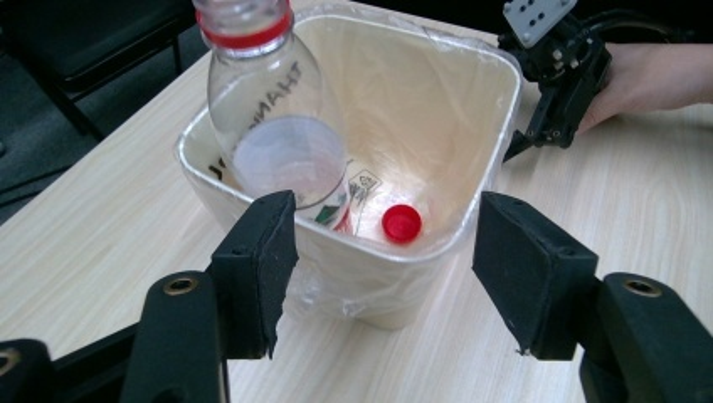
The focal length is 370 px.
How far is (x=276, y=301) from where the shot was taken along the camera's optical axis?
85mm

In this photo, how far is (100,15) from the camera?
0.952 m

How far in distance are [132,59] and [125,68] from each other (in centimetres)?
2.8

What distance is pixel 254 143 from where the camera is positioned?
5.92 inches

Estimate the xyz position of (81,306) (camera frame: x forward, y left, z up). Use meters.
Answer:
(0.300, 0.228, -0.087)

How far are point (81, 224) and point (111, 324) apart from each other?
0.384 ft

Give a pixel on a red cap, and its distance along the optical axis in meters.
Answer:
[402, 222], 0.309 meters

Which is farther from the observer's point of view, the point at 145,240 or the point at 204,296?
the point at 145,240

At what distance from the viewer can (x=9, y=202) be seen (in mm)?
1162

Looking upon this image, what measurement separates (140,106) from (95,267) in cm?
125.8

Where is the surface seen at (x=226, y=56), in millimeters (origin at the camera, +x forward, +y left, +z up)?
(124, 44, 50)

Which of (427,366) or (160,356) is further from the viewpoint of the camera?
(427,366)

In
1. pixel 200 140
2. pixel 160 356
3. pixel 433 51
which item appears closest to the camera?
pixel 160 356

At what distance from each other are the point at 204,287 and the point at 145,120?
0.431 m

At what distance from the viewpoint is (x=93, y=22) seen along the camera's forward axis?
36.89 inches

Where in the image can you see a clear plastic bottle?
(278, 126)

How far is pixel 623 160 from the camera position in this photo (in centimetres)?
35.3

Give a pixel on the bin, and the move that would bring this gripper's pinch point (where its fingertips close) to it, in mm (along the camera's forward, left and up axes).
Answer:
(353,252), offset (45, 11, -15)

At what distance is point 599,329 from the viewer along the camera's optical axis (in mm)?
68

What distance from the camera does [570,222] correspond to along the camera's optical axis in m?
0.319
